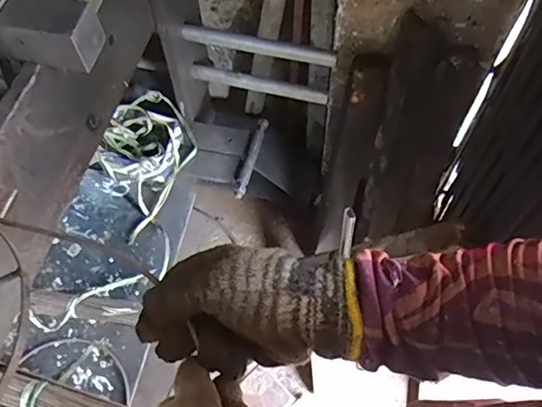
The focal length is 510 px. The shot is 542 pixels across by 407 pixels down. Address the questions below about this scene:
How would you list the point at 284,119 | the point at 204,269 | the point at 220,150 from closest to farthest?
1. the point at 204,269
2. the point at 220,150
3. the point at 284,119

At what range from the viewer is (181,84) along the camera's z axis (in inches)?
35.35

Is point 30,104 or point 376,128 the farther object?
point 376,128

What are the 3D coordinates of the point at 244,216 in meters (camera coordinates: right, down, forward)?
(-0.076, 0.038, 1.485)

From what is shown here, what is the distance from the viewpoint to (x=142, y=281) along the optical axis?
3.207ft

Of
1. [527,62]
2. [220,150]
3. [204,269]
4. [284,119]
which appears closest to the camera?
[204,269]

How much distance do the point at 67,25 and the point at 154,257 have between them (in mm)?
588

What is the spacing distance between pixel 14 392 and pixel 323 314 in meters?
0.755

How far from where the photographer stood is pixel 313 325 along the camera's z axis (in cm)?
35.1

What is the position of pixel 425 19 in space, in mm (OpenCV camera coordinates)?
(277, -330, 912)

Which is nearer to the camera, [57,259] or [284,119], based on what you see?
[57,259]

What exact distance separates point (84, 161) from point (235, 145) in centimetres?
48.9

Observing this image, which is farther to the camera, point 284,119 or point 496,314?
point 284,119

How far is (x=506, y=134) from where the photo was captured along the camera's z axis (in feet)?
3.246

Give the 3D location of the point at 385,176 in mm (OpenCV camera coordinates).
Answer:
(243, -57, 1085)

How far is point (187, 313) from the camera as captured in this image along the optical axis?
0.384 m

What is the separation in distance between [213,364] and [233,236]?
3.506 ft

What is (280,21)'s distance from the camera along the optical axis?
1104 mm

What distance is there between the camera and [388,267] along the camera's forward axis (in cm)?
36.3

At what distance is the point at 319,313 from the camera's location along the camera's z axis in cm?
35.0

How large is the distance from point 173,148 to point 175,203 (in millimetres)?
118

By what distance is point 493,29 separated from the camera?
90.9cm

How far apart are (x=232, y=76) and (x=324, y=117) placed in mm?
374
